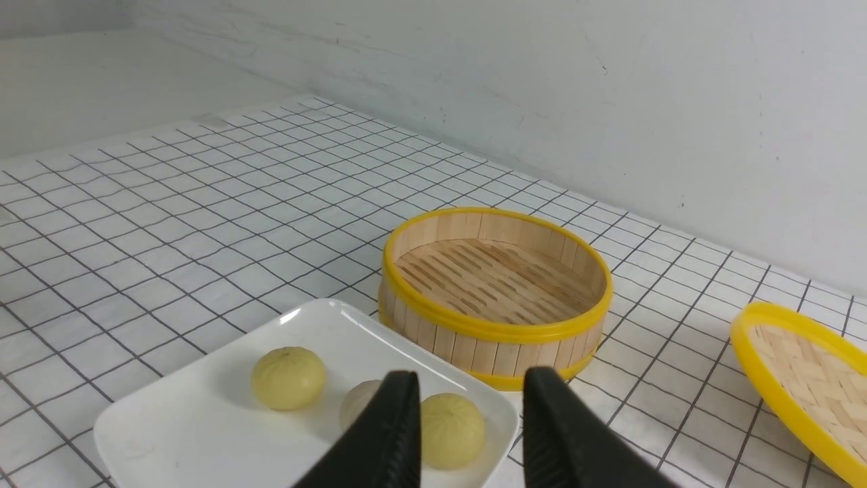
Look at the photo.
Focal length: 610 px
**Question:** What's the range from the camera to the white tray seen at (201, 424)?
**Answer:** 45.7 centimeters.

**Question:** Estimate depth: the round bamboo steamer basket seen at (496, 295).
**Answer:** 60.4 centimeters.

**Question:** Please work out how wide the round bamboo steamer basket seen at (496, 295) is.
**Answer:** 22.4 centimeters.

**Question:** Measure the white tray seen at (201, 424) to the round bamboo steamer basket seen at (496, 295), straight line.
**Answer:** 28.7 centimeters.

